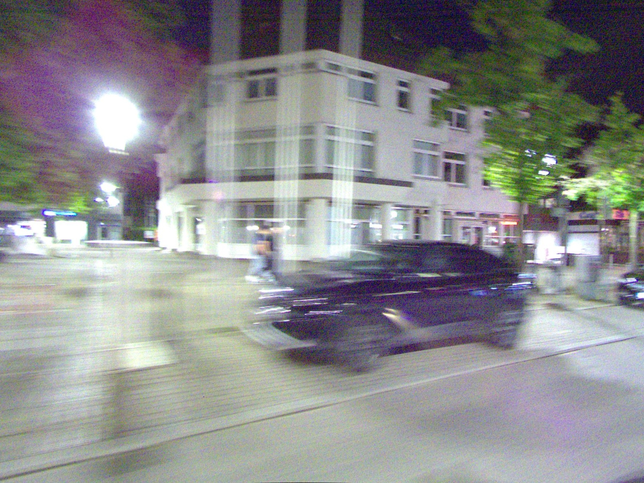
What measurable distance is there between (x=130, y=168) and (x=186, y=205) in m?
6.34

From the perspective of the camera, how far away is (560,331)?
23.4 ft

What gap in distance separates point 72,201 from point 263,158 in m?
10.3

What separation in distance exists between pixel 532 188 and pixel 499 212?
22.7 meters

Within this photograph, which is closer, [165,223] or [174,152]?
[174,152]

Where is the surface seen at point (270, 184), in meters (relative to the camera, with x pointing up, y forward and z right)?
(2.89, 20.95, -2.76)

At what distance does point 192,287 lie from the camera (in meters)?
11.1

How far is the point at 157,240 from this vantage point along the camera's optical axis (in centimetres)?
4691

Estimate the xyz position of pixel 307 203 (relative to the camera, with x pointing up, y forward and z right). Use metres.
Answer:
(2.12, 22.75, -0.85)

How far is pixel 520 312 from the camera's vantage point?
6.09 m

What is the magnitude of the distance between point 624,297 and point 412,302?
938 centimetres

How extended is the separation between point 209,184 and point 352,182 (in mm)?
7869

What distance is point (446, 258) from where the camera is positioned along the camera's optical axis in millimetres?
5738

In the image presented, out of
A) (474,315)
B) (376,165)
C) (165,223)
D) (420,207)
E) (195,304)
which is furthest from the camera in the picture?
(165,223)

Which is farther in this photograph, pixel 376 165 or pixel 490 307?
pixel 376 165

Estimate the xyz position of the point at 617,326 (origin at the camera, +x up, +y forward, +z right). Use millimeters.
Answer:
(-1563, 7835, 5652)

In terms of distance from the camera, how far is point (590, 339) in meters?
6.56

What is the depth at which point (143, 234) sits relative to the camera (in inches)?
1872

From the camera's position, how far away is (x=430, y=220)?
86.1 ft

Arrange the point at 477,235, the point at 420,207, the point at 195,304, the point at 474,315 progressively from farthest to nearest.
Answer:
the point at 477,235
the point at 420,207
the point at 195,304
the point at 474,315

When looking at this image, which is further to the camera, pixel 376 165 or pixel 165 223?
pixel 165 223

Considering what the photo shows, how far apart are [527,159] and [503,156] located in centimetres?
53

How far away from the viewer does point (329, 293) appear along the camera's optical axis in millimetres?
4478
